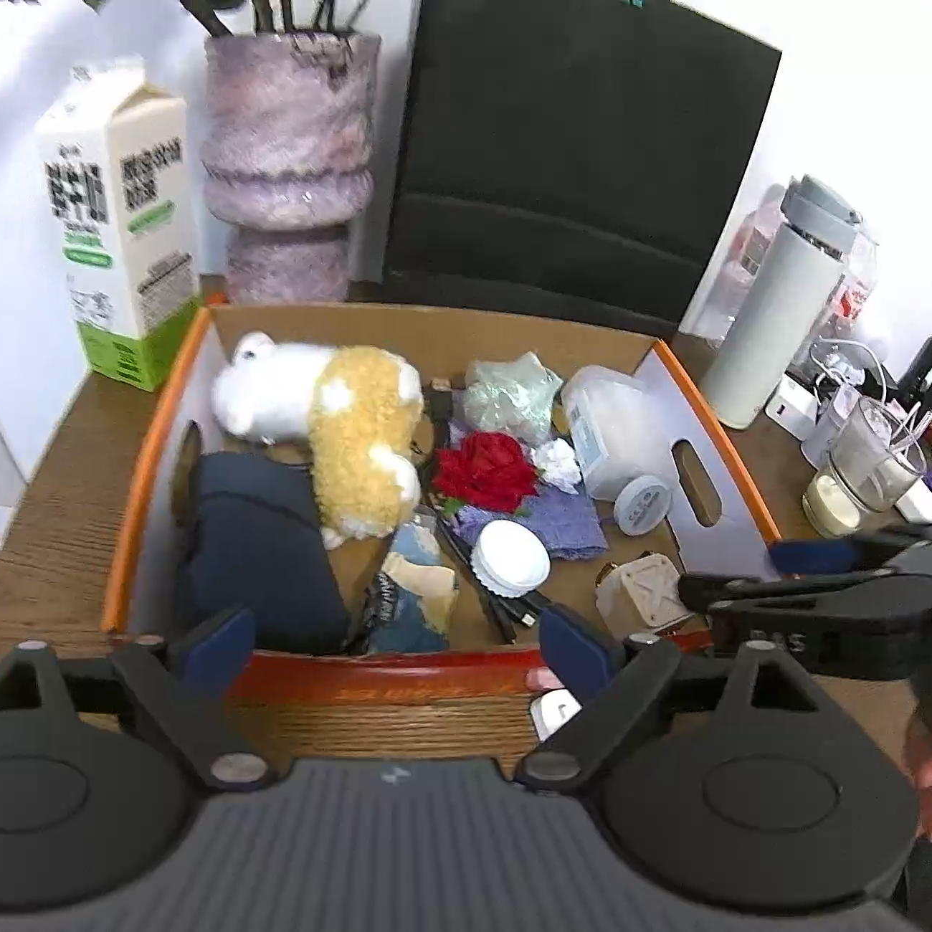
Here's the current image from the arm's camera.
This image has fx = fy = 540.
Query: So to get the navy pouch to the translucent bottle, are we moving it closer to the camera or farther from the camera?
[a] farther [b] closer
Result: a
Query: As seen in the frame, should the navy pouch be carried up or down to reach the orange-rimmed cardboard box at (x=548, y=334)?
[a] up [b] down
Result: a
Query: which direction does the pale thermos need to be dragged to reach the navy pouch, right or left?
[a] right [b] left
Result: b
